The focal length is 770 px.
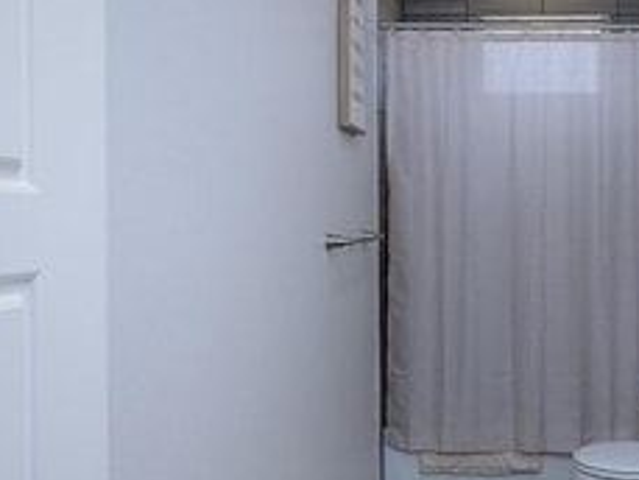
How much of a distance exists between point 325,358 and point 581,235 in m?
1.33

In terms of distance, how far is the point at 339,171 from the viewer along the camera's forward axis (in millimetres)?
2415

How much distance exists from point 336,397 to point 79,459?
1587 millimetres

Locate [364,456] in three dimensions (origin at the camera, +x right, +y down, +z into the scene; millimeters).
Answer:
(186, 784, 2854)

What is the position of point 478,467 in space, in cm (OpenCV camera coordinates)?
(66, 93, 310)

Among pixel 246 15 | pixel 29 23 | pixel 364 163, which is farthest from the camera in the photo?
pixel 364 163

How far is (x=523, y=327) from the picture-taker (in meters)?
3.08

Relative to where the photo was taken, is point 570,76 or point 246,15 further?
point 570,76

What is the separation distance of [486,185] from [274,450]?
1.66 meters

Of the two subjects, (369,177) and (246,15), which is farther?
(369,177)

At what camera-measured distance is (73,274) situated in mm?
857

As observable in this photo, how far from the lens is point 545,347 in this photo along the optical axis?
3.04 metres

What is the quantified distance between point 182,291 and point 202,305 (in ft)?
0.26

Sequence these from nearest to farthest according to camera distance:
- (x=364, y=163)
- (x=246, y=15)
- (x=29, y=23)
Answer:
(x=29, y=23) → (x=246, y=15) → (x=364, y=163)

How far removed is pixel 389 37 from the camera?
10.4 ft

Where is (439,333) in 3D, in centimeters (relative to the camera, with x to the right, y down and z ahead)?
(51, 38, 316)

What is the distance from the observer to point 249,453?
5.41ft

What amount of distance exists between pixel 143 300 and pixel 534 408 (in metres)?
2.24

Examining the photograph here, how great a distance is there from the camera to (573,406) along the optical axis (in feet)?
9.86

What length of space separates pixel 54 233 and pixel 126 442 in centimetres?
45

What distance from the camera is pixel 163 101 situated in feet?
4.19

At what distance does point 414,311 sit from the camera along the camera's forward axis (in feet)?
10.5

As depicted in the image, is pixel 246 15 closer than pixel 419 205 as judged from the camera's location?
Yes
